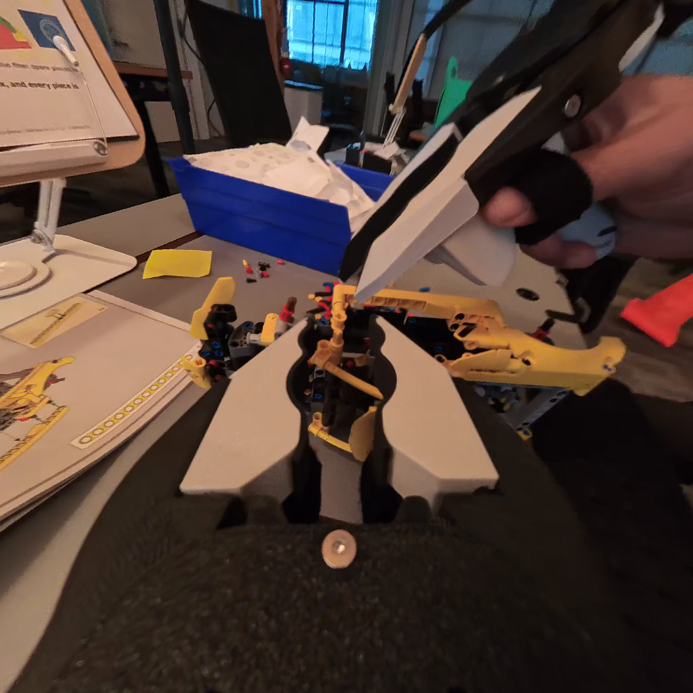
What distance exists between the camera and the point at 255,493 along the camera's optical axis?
6.3cm

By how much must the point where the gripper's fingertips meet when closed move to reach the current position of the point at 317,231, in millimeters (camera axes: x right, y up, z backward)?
(-39, 139, -234)

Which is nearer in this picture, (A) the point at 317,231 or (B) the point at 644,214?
(B) the point at 644,214

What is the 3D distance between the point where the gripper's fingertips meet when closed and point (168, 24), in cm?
67.9

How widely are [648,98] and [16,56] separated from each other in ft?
1.45

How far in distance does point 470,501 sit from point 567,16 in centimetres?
18.4

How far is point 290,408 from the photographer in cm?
8.3

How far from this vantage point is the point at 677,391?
138.4 cm

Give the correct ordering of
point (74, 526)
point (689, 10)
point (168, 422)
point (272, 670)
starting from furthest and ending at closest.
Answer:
point (168, 422), point (74, 526), point (689, 10), point (272, 670)

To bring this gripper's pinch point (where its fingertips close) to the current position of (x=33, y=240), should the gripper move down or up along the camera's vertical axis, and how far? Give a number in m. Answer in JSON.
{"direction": "up", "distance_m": 0.117}

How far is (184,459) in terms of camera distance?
6.8cm

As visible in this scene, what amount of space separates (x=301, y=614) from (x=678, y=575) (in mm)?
260

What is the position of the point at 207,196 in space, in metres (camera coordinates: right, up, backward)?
(-0.202, 0.219, -0.423)

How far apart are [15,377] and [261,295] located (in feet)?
0.75

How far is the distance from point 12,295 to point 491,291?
59.7 cm

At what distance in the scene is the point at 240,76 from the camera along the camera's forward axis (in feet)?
3.52

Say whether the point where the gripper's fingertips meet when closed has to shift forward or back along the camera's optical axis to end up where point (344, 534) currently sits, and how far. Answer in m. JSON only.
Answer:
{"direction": "back", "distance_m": 0.101}

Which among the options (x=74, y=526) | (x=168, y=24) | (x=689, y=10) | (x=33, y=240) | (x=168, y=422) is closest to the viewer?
(x=689, y=10)

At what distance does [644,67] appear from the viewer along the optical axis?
4.27 meters

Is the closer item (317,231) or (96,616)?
(96,616)

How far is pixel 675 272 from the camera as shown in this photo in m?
2.58

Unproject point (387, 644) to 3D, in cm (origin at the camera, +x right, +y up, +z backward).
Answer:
(0.6, -4.1, -4.0)

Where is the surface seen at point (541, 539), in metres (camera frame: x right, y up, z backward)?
(0.037, -0.036, -0.055)

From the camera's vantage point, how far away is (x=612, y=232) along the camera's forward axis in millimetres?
153

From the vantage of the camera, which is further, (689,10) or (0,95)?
(0,95)

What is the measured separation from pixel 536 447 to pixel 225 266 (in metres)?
0.42

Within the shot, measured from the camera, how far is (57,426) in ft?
0.68
